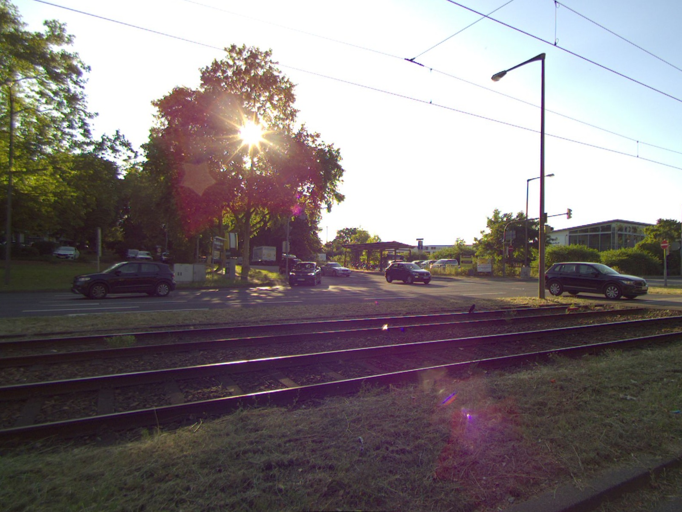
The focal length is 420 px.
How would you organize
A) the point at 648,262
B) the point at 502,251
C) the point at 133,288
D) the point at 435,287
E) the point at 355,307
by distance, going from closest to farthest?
1. the point at 355,307
2. the point at 133,288
3. the point at 435,287
4. the point at 502,251
5. the point at 648,262

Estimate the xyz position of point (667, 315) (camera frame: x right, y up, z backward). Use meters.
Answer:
(9.54, -1.66, -12.10)

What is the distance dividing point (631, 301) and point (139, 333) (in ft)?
54.9

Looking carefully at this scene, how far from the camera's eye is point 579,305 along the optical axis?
49.1 ft

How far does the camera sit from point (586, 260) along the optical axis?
5161 cm

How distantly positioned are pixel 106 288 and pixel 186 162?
14549 millimetres

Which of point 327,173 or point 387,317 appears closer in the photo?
point 387,317

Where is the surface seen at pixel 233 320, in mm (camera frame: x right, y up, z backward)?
(-2545, -1475, -9990)

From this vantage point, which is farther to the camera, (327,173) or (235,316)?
(327,173)

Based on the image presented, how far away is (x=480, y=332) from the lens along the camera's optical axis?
29.6ft

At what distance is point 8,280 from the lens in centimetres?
2307

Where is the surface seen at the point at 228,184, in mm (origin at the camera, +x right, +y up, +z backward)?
(-9940, 6100, -37400)

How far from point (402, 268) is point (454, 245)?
4110cm

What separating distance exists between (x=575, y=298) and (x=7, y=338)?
17963 mm

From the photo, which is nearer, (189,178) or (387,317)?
(387,317)

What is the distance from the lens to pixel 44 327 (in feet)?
27.5

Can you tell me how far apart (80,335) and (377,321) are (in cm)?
657

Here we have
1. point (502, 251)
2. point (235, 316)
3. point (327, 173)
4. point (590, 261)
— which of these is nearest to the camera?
point (235, 316)

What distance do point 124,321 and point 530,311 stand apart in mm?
11755

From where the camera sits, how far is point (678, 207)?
197ft

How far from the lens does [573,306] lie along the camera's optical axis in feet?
48.6

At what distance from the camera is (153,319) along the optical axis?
953 centimetres

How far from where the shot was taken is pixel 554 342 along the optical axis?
827 cm
